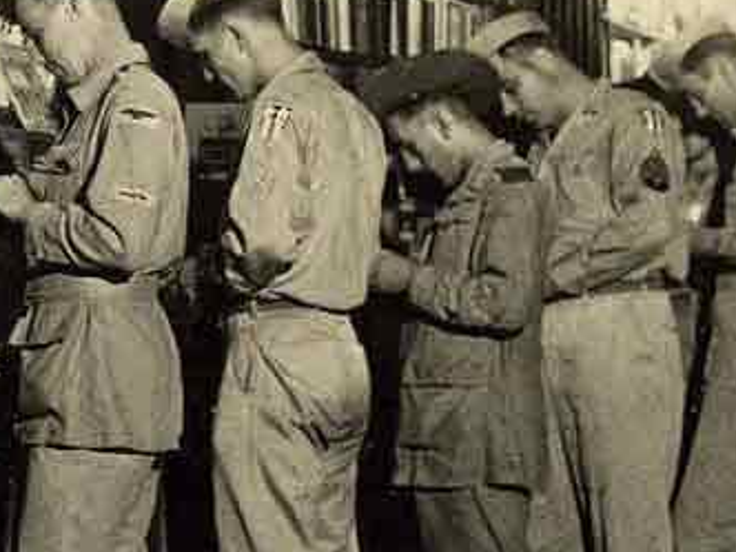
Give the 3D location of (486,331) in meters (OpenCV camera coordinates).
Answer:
(0.31, 0.14, 5.42)

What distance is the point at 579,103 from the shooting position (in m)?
6.25

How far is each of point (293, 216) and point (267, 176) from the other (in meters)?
0.12

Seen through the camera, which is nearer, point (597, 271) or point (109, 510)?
point (109, 510)

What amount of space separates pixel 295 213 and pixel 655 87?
2215mm

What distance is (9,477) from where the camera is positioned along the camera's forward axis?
15.5ft

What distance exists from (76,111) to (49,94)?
1822mm

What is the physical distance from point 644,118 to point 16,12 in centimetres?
212

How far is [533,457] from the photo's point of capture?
5.42 m

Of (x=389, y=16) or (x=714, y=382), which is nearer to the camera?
(x=714, y=382)

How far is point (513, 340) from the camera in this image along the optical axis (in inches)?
216

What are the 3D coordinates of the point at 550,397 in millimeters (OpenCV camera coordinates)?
(528, 354, 6043)

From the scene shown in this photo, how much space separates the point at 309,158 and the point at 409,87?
2.47ft

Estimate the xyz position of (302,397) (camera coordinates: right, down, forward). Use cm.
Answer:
(-15, 29, 486)

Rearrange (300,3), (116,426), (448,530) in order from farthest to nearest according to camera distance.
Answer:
(300,3) → (448,530) → (116,426)

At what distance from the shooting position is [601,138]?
609 centimetres

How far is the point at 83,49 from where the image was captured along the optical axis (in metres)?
4.71

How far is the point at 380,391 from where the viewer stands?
22.0 feet

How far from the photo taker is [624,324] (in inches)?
237

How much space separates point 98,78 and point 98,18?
140 mm

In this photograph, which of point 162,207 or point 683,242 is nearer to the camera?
point 162,207

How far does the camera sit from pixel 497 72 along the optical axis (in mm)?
6276

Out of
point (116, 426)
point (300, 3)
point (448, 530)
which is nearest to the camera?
point (116, 426)
